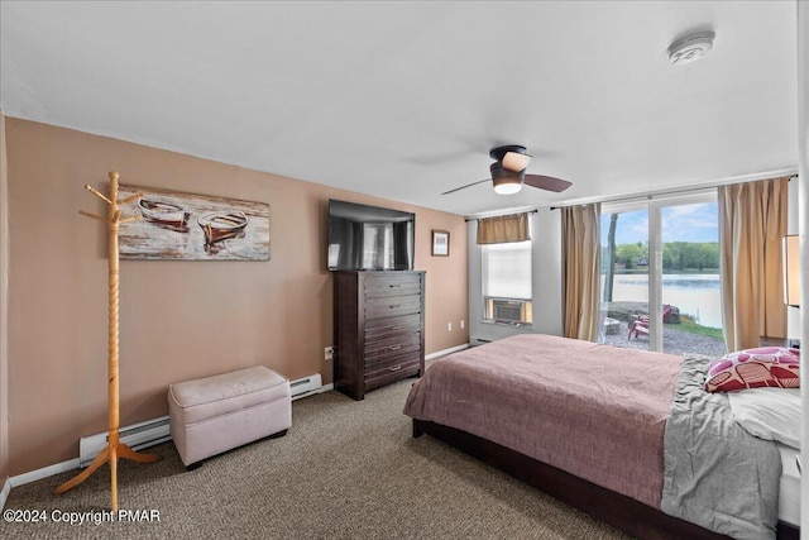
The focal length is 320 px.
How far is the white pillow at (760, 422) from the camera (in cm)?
150.7
